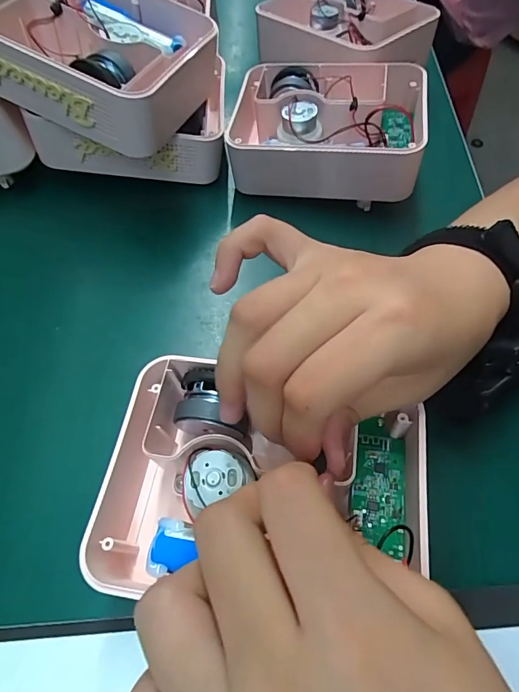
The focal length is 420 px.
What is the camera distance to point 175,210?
1.092 ft

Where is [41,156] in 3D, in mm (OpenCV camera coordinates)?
(-148, -129, 284)

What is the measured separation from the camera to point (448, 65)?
75.5 cm

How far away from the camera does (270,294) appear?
14.8 centimetres

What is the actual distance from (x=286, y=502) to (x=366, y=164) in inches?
8.93

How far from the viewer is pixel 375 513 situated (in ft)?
0.589

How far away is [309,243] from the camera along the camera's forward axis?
17.1cm

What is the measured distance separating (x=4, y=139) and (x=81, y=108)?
78mm

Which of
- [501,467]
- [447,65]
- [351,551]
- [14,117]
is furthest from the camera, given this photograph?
[447,65]

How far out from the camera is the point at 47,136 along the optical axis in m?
0.270

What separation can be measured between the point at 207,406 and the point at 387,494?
8.8 centimetres

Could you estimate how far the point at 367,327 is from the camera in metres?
0.134

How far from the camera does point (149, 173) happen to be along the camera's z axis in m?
0.296

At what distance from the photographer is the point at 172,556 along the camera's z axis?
168 millimetres

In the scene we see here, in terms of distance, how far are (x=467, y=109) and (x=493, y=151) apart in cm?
41.2

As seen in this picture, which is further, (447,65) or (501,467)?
(447,65)

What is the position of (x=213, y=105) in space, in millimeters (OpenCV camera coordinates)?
(-37, -193, 336)

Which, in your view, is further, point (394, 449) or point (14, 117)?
point (14, 117)

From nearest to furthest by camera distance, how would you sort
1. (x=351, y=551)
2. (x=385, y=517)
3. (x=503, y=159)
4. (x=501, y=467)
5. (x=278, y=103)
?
(x=351, y=551) < (x=385, y=517) < (x=501, y=467) < (x=278, y=103) < (x=503, y=159)

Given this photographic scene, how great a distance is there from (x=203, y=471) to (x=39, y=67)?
224 mm

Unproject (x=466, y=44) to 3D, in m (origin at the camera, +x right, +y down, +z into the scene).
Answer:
(0.356, -0.517, 0.720)

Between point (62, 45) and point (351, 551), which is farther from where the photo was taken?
point (62, 45)

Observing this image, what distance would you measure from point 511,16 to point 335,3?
539 millimetres
